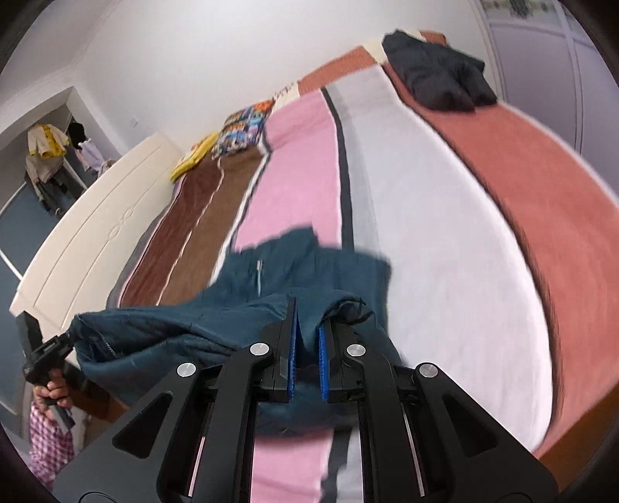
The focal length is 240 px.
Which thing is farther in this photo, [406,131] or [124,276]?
[124,276]

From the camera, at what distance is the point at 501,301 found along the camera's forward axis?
225mm

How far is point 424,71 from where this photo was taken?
54.4 centimetres

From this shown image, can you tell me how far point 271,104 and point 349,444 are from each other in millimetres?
1369

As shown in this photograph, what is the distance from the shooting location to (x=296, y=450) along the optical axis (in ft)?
0.77

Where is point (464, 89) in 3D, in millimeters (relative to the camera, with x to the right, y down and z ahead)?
(462, -474, 445)

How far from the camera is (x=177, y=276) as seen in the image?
75.1cm

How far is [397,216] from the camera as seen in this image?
1.372 ft

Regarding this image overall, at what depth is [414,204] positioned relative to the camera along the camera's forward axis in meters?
0.41

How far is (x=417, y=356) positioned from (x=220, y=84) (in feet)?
5.19

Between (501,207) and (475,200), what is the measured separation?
2.15 inches

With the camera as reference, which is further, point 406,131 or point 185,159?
point 185,159

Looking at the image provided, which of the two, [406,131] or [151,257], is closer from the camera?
[406,131]

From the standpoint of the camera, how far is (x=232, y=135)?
110.9 centimetres

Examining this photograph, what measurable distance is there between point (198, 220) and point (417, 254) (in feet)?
3.03

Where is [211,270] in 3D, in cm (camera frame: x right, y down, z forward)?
(-28.1, 5.7, 64.8)

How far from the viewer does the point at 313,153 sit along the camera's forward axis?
2.632 ft
